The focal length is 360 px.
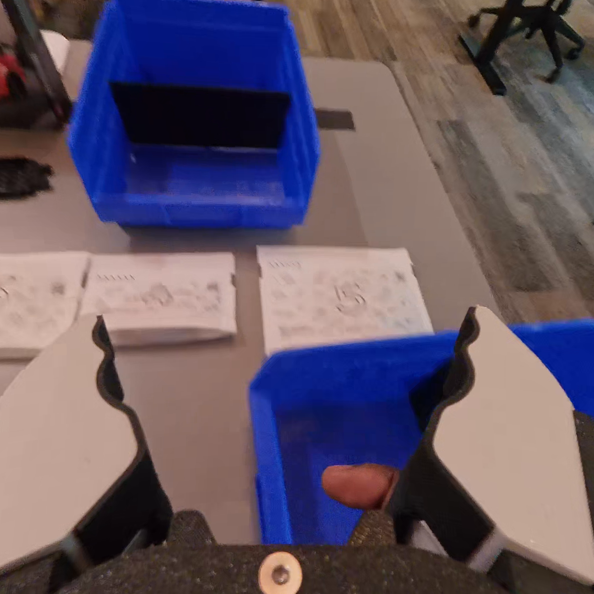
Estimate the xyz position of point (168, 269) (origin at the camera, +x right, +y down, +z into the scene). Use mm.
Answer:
(-131, -25, 367)

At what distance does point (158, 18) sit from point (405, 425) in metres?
0.548

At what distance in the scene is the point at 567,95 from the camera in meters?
2.171

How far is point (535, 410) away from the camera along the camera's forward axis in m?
0.079

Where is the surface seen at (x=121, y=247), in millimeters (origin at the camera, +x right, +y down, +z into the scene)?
(-182, -49, 376)

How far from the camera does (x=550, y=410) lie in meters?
0.079

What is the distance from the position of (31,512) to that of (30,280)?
33.8 cm

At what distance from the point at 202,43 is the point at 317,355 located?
0.468m

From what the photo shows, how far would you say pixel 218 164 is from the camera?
462 millimetres

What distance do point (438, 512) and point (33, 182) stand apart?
1.571 feet

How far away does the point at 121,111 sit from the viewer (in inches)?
16.50

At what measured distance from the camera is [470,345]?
0.099 meters

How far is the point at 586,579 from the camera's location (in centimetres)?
5.1

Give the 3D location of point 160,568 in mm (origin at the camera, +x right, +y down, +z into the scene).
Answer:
(-19, 38, 47)

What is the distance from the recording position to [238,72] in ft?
1.745

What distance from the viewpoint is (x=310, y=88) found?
1.918 ft
